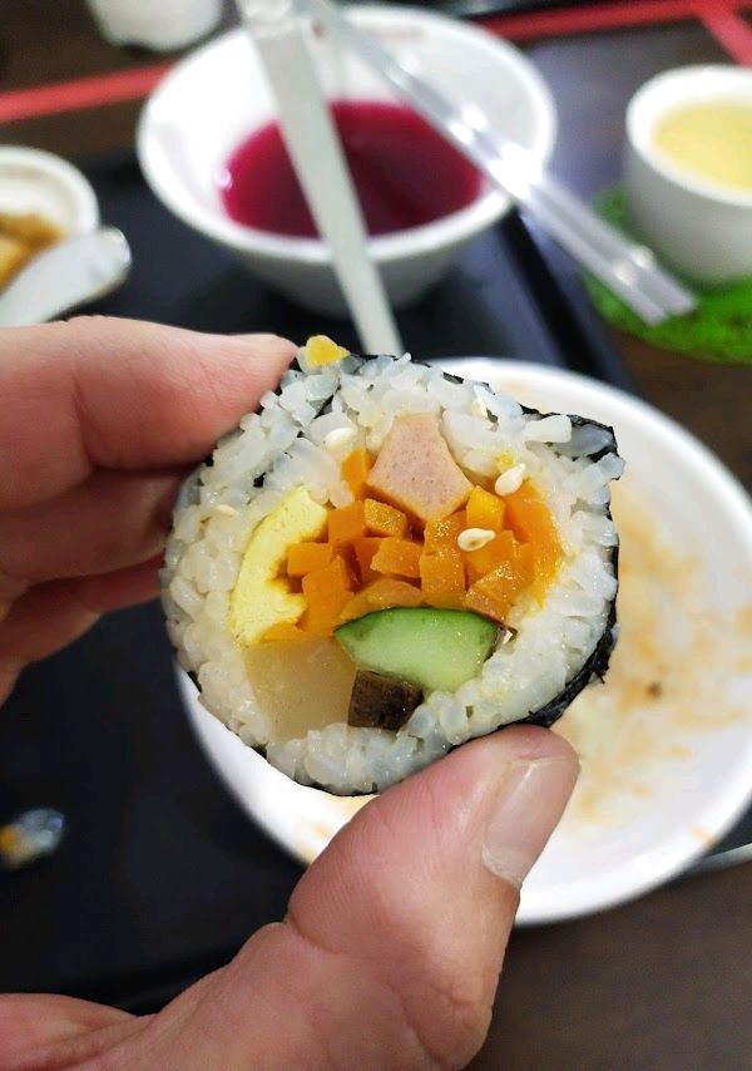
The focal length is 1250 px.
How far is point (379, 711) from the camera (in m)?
0.148
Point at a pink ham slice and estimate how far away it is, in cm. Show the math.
Position in the image: (419, 469)
Edges: (395, 420), (443, 516)
Size in the image = √((443 - 395)² + (516 - 420)²) = 107 px
Real size ≈ 1.3 cm
Depth = focal length · real size / size in the image = 1250 · 1.3 / 107 = 15.2 cm
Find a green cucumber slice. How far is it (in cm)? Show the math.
Position in the image: (421, 645)
Edges: (337, 638), (491, 650)
Size in the image = √((491 - 337)² + (650 - 638)²) = 154 px
Real size ≈ 1.8 cm
Depth = focal length · real size / size in the image = 1250 · 1.8 / 154 = 14.6 cm
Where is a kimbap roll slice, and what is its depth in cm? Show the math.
Position in the image: (392, 567)
Edges: (174, 642), (618, 477)
Size in the image = √((618 - 174)² + (642 - 477)²) = 474 px
Real size ≈ 5.9 cm
Depth = focal length · real size / size in the image = 1250 · 5.9 / 474 = 15.6 cm
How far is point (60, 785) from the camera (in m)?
0.210
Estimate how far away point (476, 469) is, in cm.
15.8
